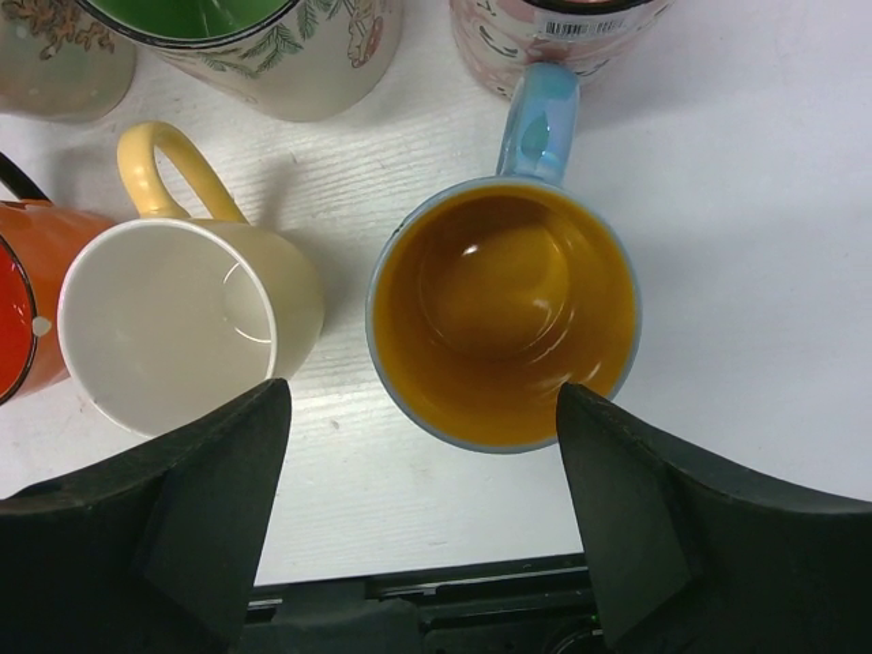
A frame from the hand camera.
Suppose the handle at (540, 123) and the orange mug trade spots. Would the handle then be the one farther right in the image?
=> no
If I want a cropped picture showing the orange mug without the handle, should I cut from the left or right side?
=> right
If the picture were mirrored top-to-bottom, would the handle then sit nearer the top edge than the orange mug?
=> no
